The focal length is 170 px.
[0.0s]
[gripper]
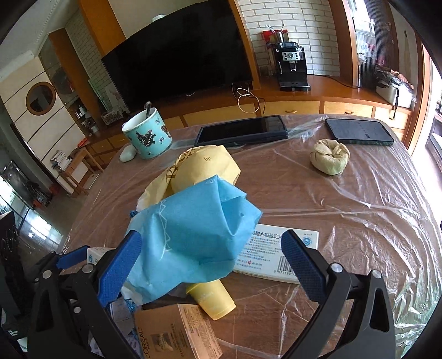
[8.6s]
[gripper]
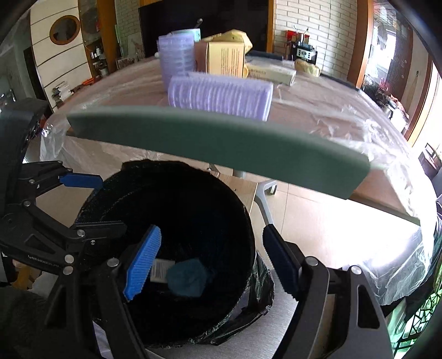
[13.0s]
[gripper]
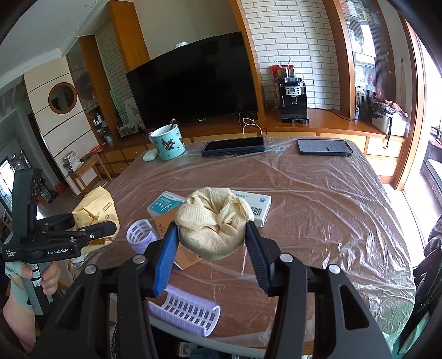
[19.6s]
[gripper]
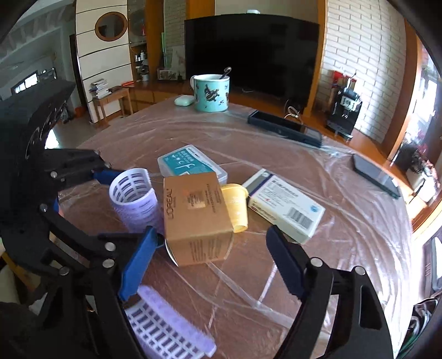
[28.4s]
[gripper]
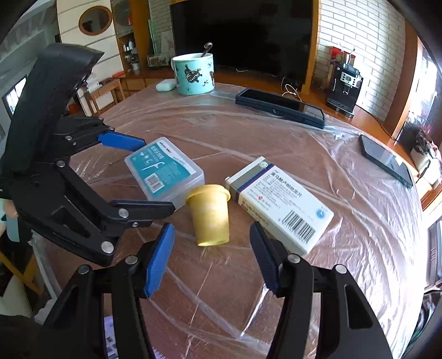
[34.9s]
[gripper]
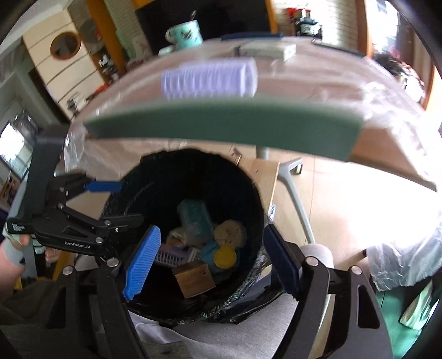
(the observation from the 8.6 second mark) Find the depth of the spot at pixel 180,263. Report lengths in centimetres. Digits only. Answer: 26.5
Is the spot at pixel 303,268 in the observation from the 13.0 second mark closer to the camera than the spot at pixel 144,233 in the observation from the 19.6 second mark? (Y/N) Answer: Y
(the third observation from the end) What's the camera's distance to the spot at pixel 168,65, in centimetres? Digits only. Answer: 190.4
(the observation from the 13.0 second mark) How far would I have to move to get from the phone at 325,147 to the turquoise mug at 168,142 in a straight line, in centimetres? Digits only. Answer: 40.2
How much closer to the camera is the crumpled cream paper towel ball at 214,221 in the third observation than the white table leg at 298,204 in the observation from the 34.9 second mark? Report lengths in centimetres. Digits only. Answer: 58.7
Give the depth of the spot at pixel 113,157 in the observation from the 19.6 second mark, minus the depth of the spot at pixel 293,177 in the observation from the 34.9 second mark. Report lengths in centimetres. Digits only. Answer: -69.3
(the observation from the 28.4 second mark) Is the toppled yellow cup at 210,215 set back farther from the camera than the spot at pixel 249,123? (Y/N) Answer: N
